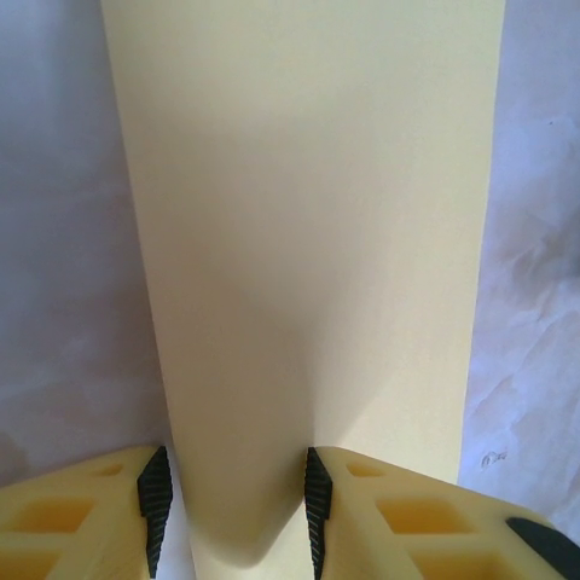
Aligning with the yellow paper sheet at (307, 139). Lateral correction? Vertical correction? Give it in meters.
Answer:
0.013 to the right / 0.059 up
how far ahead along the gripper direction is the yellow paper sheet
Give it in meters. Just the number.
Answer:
0.021
